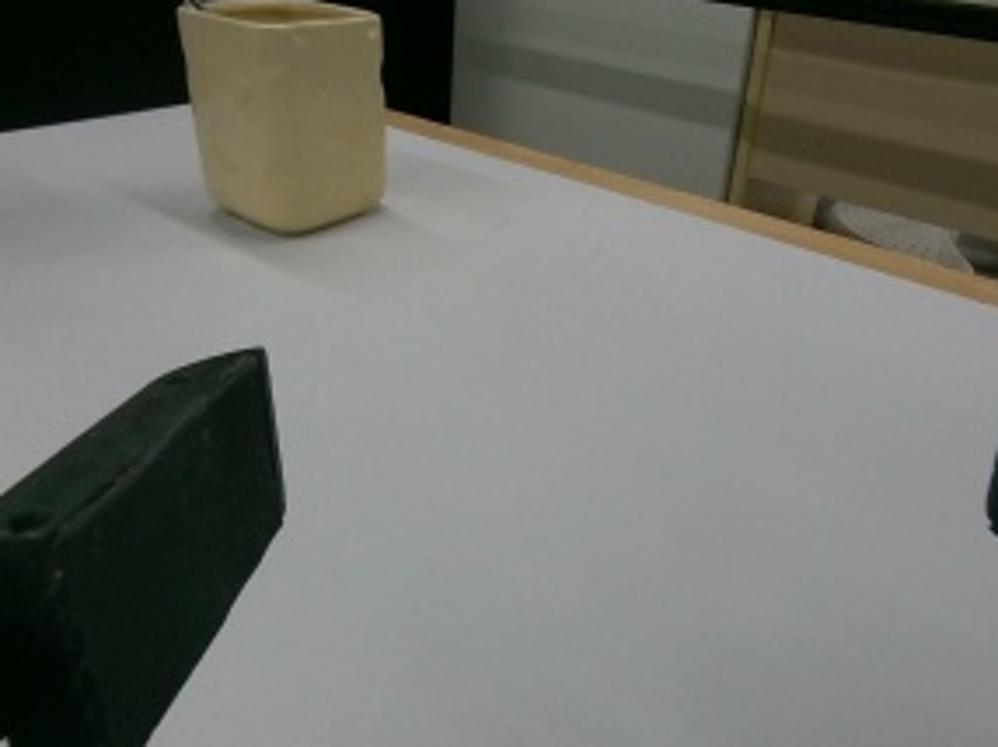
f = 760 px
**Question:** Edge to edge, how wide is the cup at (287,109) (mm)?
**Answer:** 95 millimeters.

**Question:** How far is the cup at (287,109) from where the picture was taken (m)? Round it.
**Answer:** 0.37 meters.

